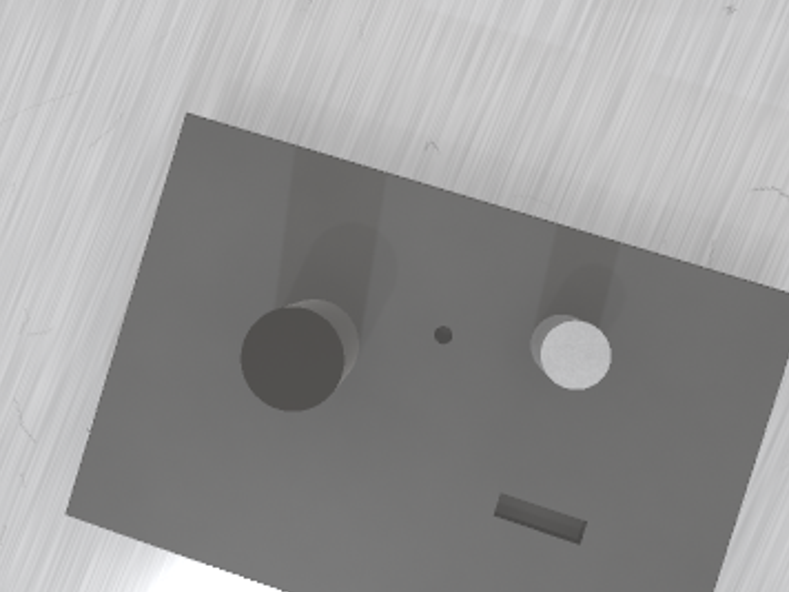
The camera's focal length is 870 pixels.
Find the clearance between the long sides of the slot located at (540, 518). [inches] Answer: 0.3
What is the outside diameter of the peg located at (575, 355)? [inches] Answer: 0.7
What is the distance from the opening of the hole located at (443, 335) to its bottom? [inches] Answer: 0.2
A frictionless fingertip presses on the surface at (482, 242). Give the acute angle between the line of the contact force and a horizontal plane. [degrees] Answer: 90
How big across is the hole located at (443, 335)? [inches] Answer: 0.2
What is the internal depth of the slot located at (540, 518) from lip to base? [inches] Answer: 0.2
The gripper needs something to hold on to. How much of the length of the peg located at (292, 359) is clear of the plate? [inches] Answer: 1.5
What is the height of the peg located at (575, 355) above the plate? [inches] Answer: 1.0
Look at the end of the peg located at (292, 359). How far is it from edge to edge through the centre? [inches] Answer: 1.0
